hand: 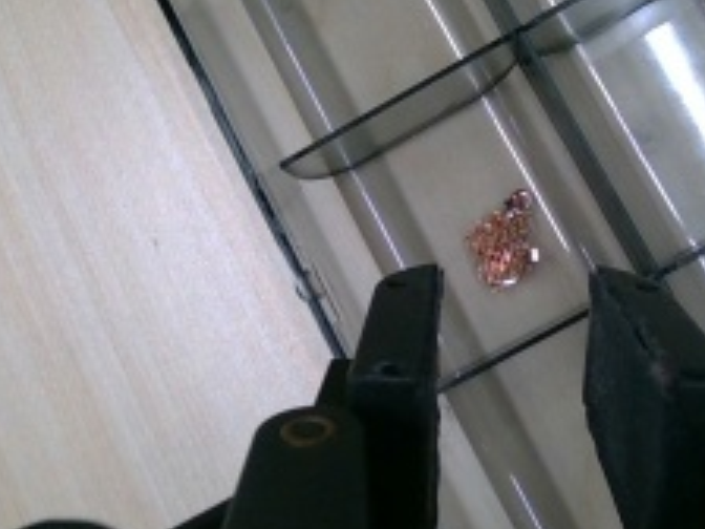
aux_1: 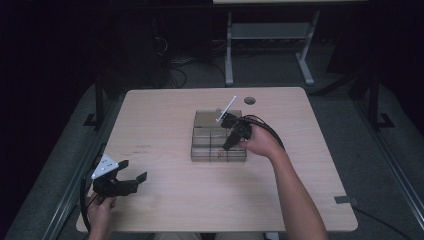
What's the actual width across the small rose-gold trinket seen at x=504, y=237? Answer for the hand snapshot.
18 mm
